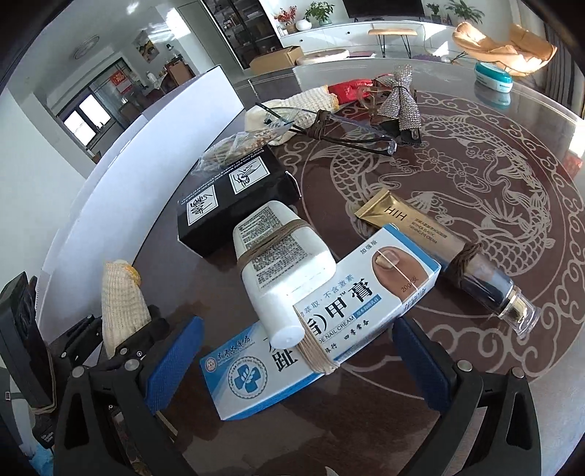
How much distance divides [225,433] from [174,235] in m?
0.20

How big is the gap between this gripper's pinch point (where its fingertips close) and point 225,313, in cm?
6.0

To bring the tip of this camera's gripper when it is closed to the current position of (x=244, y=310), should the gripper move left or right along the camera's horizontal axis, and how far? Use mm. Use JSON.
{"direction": "left", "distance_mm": 37}

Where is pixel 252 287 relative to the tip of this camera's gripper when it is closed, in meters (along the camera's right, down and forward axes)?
(-0.024, -0.017, -0.010)

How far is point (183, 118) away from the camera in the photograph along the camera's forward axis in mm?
248

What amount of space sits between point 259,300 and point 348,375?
64 millimetres

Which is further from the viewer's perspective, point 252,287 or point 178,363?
point 252,287

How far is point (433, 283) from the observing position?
103 mm

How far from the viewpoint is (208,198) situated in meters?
0.17

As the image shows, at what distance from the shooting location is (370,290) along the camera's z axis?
0.10 metres

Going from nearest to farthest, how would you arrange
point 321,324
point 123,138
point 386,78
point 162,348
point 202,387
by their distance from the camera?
point 162,348
point 321,324
point 202,387
point 386,78
point 123,138

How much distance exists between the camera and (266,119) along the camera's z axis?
21.0 centimetres

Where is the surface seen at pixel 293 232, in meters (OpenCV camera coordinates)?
(-0.001, -0.011, 0.127)

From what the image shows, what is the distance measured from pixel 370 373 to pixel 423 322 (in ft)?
0.13

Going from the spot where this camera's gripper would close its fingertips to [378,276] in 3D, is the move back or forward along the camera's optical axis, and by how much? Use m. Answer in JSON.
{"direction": "back", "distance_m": 0.024}

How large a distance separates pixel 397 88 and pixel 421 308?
0.581 feet

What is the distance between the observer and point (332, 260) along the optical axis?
0.11m

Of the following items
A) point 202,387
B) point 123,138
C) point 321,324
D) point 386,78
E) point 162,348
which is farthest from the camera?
point 123,138

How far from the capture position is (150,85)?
2.69 metres

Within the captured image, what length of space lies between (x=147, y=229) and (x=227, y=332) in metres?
0.19

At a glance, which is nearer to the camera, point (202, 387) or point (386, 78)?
point (202, 387)

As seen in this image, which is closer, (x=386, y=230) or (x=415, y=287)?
(x=415, y=287)

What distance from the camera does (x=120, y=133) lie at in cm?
327.1

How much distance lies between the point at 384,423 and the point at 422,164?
0.19m

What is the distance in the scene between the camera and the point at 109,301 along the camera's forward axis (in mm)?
132

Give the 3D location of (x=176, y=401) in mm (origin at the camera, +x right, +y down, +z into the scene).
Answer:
(-95, 119, 133)

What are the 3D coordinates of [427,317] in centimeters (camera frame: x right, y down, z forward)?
(7.4, 3.7, 10.8)
